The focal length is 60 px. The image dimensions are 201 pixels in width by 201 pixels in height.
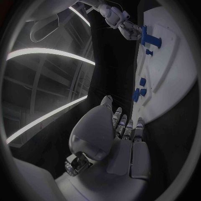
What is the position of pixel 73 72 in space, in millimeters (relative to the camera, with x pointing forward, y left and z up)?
(2172, 1171, 975)

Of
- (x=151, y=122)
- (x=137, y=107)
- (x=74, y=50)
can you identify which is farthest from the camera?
(x=74, y=50)

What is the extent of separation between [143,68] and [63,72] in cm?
239.3

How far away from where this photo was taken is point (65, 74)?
6.149 ft

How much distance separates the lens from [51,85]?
59.98 inches

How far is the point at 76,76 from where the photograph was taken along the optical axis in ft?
7.299

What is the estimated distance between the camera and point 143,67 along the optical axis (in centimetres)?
18.3

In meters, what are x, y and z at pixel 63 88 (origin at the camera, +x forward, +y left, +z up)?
(1.962, 1.503, 0.384)

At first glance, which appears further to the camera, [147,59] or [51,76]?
[51,76]

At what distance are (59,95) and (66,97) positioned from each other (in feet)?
1.166

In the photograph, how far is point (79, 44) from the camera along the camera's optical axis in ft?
6.876

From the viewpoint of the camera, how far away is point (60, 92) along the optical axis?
1.896m

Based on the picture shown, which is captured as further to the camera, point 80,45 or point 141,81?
point 80,45

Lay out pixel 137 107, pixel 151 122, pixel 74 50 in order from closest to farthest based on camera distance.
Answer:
pixel 151 122 < pixel 137 107 < pixel 74 50

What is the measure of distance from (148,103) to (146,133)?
5.8cm

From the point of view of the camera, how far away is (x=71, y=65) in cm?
200.5

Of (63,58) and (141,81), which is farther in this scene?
(63,58)

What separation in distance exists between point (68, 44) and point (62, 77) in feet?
3.742

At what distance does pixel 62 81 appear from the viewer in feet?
6.041

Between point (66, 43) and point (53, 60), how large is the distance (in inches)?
32.65

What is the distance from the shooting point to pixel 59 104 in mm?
1967

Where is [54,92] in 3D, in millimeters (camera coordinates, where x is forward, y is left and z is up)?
(1672, 1729, 244)

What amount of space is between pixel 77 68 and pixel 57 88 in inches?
40.57
